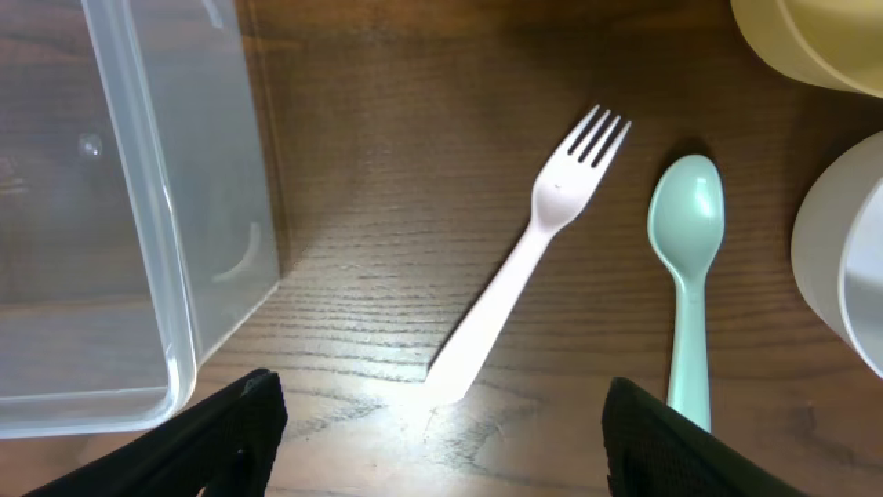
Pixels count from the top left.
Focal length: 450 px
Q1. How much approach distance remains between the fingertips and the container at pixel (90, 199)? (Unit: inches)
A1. About 5.6 in along the axis.

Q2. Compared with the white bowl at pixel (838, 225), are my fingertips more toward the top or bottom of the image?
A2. The fingertips are closer to the bottom edge than the white bowl at pixel (838, 225).

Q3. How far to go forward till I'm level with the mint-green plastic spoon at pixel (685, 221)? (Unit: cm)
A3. Approximately 11.4 cm.

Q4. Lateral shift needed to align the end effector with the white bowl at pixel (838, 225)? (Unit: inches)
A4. About 6.0 in right.

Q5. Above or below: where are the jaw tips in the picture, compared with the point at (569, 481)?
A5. In the picture, the jaw tips are above the point at (569, 481).

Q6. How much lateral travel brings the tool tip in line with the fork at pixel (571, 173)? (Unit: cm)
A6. My estimate is 6.0 cm right.

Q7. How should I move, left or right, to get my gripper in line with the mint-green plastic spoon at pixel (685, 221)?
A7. From what I can see, right.

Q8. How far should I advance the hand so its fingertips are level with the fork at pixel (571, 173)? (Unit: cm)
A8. That'd be 12.7 cm.

